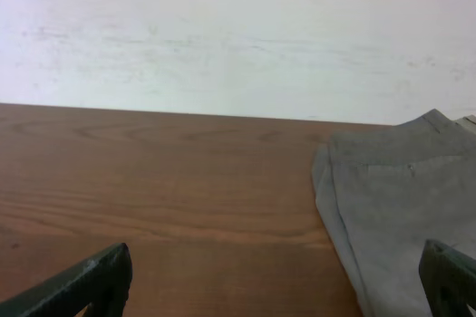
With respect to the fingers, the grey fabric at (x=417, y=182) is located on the right.
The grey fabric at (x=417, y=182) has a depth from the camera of 0.408 metres.
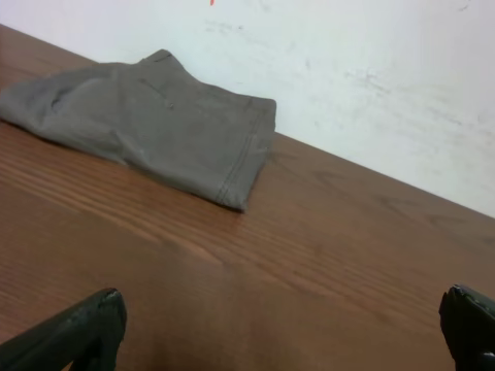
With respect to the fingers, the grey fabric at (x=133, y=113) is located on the left.
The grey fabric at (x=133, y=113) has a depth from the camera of 0.415 metres.
